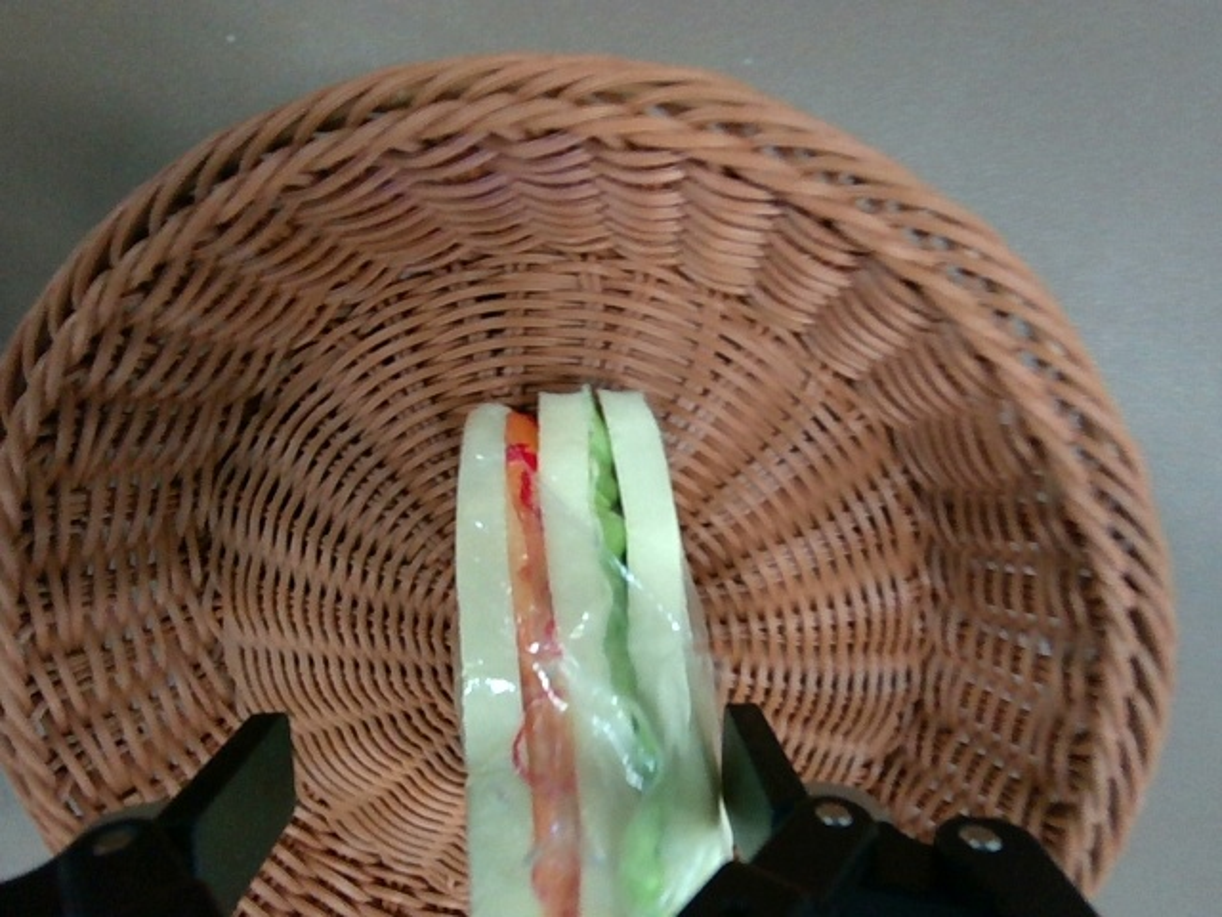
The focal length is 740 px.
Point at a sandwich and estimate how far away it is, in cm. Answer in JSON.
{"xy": [575, 631], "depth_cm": 15.2}
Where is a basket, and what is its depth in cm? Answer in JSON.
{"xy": [915, 478], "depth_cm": 20.0}
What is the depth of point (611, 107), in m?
0.142
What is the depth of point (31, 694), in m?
0.195
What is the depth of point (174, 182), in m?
0.152
